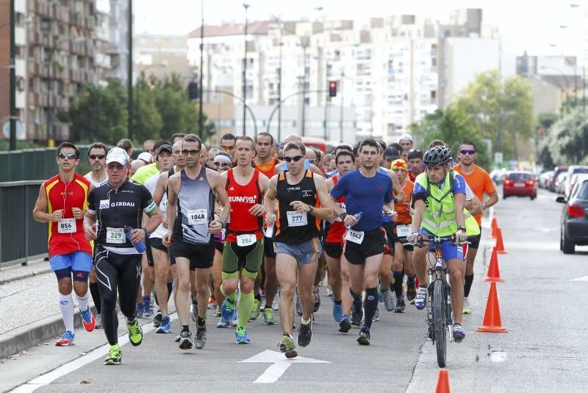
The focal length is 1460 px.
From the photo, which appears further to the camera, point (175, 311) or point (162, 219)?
point (175, 311)

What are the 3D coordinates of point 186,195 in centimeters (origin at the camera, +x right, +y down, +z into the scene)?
(-91, -1, 1229)

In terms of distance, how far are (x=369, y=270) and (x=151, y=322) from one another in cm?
276

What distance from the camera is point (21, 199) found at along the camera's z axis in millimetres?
20938

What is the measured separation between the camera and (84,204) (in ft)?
41.6

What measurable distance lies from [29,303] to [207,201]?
12.6 ft

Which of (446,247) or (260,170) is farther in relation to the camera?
(260,170)

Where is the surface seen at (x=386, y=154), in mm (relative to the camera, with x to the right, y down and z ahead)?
(1113, -497, 17469)

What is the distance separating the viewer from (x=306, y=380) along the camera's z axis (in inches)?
407

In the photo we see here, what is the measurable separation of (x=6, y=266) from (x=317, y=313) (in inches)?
241

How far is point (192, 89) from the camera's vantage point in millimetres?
69375

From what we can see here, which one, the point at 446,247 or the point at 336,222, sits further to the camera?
the point at 336,222

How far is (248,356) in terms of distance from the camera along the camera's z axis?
38.8 feet

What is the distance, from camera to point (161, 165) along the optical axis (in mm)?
14664

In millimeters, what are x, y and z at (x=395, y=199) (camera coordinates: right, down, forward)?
(986, 32, 14234)

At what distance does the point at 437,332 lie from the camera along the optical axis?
36.1ft

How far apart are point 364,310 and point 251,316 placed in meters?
2.51

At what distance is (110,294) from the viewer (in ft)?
37.6

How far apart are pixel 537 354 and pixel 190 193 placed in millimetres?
3200

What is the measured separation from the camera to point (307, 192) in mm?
12281

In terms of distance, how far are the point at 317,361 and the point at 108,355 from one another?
173 cm
